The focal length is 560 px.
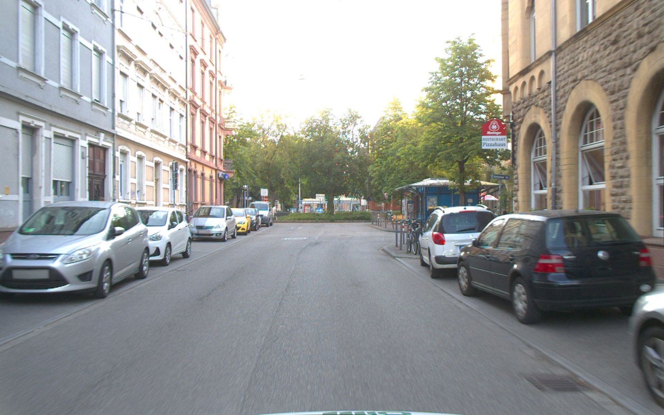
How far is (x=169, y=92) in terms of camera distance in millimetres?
32456

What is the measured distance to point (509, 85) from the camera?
1835 cm

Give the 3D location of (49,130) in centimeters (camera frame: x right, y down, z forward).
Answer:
(-916, -221, 1775)

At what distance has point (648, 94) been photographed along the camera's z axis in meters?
10.9

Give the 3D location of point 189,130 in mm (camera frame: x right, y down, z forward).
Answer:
(-9983, -4722, 37623)

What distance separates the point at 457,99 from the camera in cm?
3194

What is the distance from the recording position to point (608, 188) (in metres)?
12.3

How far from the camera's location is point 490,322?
7.76 m

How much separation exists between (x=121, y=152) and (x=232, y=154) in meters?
29.8

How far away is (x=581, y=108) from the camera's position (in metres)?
13.8

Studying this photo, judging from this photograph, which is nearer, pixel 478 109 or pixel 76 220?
pixel 76 220

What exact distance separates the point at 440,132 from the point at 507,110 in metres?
14.8

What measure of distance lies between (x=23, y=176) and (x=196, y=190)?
2380cm

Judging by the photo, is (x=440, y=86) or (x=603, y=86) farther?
(x=440, y=86)

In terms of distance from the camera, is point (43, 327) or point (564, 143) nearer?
point (43, 327)

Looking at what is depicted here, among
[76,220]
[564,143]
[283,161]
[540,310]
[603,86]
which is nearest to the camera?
[540,310]

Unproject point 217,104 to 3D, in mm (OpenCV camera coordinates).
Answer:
(-10235, -8076, 47653)

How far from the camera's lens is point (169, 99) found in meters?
32.5

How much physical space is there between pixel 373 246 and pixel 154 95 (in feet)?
49.9

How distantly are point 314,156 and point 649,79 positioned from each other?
55337 millimetres

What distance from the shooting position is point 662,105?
10.9 m

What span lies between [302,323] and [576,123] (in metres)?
10.0

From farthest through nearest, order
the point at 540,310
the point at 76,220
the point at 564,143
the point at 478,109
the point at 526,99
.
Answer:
the point at 478,109, the point at 526,99, the point at 564,143, the point at 76,220, the point at 540,310
